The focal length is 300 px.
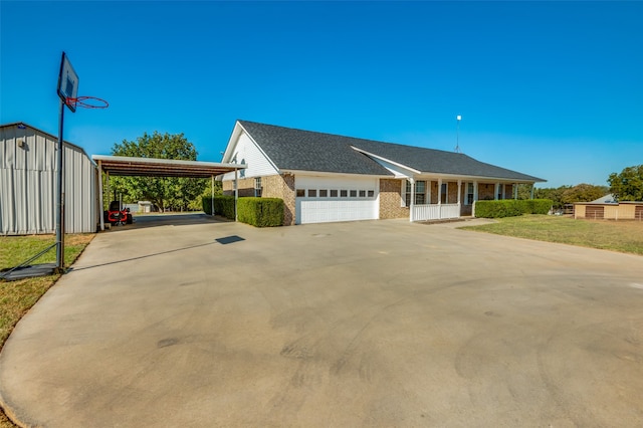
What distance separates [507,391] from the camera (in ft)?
8.39

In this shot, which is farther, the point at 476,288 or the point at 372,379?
the point at 476,288

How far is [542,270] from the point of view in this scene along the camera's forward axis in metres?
6.70

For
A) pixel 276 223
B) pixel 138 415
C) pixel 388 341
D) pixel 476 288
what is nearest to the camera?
pixel 138 415

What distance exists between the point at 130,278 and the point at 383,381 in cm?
537

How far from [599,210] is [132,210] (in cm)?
3835

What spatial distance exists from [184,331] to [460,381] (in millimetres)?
3096

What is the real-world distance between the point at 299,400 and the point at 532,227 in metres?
16.7

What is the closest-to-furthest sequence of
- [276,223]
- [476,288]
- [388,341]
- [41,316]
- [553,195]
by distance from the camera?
[388,341] → [41,316] → [476,288] → [276,223] → [553,195]

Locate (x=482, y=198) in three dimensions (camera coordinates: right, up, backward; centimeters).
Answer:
(1285, 124, -2394)

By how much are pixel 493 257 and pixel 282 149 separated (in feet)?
40.9

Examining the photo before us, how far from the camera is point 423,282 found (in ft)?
18.7

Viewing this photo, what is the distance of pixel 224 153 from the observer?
22.0 meters

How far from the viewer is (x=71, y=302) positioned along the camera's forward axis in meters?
4.61

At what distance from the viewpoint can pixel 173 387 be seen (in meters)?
2.60

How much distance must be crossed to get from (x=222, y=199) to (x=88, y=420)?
18110 mm

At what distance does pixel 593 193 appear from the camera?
42.4m

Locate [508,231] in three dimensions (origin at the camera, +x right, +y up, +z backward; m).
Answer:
(8.45, -0.79, -13.55)

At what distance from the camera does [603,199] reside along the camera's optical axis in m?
29.1

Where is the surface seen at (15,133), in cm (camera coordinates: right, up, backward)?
(-1106, 293, -1087)

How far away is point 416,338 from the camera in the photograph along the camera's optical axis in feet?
11.5

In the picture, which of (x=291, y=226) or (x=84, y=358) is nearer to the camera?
(x=84, y=358)

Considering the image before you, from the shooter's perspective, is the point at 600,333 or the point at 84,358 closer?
the point at 84,358
